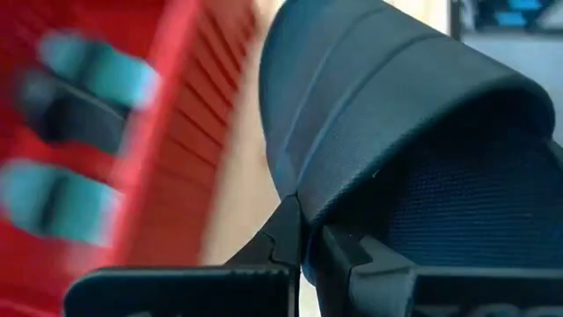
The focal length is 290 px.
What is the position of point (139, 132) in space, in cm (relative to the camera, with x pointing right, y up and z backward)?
(-12.0, 2.4, -23.6)

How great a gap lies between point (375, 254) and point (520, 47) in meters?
1.676

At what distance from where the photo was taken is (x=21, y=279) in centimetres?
37.3

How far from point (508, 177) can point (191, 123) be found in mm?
283

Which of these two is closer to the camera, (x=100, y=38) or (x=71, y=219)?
(x=71, y=219)

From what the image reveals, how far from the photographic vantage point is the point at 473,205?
0.397 feet

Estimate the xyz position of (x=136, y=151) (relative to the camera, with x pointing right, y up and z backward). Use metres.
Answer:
(-0.121, 0.008, -0.233)

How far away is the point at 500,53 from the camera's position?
1268 mm

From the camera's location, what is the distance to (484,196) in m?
0.120

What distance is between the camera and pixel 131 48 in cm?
47.5

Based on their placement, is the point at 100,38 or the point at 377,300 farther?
the point at 100,38

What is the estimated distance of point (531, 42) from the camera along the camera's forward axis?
1266mm

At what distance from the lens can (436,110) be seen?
0.255 ft

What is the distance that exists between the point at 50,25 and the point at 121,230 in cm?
44.1

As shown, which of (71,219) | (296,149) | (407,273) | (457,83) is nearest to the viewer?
(407,273)

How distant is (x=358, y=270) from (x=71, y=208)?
0.417 m

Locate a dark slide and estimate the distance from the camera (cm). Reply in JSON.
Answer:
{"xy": [396, 132], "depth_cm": 8.1}

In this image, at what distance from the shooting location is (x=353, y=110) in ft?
0.316
